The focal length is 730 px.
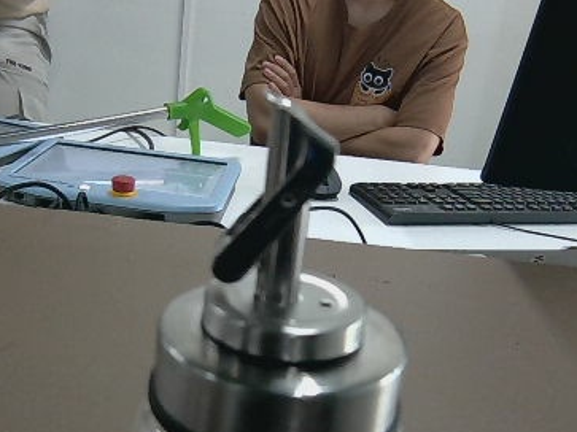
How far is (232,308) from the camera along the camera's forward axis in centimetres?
14.1

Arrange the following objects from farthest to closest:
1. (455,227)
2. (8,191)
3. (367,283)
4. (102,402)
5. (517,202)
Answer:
(517,202) > (455,227) > (8,191) > (367,283) > (102,402)

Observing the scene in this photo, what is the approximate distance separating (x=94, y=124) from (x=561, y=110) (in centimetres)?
62.3

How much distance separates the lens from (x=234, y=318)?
5.48 inches

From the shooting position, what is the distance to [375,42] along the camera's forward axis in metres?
1.542

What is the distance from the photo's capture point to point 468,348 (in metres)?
0.500

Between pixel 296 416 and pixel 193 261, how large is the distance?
44.9 centimetres

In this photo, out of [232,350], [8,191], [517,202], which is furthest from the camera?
[517,202]

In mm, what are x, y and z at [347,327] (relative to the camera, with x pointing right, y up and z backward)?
(11, -22, -143)

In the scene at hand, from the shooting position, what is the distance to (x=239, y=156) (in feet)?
4.135

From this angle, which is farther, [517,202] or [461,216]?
[517,202]

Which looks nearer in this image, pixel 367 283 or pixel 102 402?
pixel 102 402

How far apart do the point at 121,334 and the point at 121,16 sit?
212.0 centimetres

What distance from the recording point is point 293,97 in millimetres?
1541

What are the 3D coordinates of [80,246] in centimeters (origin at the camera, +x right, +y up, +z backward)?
(-16.5, -2.4, -57.3)

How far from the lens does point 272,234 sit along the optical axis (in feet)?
0.453

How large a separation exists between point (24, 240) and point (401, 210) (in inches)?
23.16

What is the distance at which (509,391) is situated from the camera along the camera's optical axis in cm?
45.6

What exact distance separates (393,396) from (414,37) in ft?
4.760

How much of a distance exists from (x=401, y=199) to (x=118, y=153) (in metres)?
0.418

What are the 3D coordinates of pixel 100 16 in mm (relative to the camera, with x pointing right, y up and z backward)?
(-607, 643, -2399)

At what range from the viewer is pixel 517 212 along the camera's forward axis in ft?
3.585

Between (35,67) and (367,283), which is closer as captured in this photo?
(367,283)
